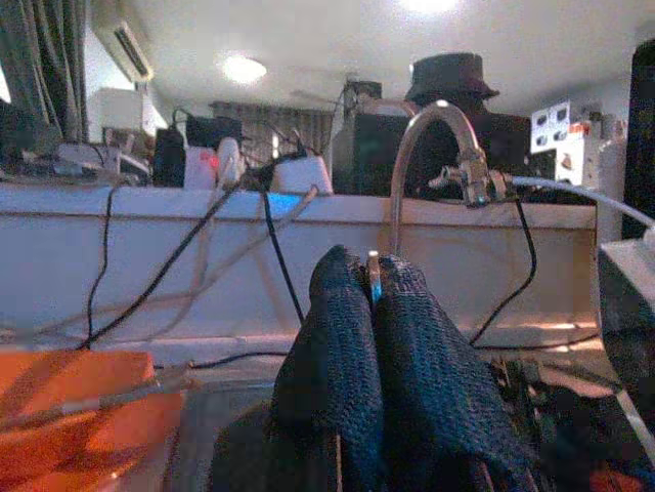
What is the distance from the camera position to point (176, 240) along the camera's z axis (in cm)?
51.8

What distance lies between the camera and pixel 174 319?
53.2cm

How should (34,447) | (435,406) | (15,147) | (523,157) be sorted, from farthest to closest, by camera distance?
1. (523,157)
2. (15,147)
3. (34,447)
4. (435,406)

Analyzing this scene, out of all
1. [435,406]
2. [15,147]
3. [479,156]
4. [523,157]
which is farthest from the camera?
[523,157]

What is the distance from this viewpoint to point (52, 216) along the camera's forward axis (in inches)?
19.20

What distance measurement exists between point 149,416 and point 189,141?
0.36 m

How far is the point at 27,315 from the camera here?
0.48m

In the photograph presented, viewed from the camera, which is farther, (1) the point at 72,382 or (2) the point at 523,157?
(2) the point at 523,157

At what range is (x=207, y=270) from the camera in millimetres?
532

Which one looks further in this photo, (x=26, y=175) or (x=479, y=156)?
(x=26, y=175)

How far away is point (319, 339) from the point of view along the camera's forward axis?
0.212ft

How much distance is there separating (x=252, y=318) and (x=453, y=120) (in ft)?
1.16

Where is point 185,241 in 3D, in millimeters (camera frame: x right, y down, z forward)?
(-160, -4, 459)

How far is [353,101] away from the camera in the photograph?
0.79 meters

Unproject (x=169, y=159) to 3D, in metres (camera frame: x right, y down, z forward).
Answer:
(-0.221, -0.118, 0.569)

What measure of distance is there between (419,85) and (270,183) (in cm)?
38.2

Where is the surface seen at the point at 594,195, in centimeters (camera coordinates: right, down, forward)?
(25.8, -4.8, 39.5)

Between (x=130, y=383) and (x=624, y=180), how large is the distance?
65.1cm

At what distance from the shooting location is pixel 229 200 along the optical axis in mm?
520

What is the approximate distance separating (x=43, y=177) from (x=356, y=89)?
56.3 cm

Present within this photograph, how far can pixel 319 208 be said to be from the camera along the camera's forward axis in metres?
0.55

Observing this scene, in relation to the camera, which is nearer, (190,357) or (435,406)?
(435,406)

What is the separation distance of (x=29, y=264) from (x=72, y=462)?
0.27 meters
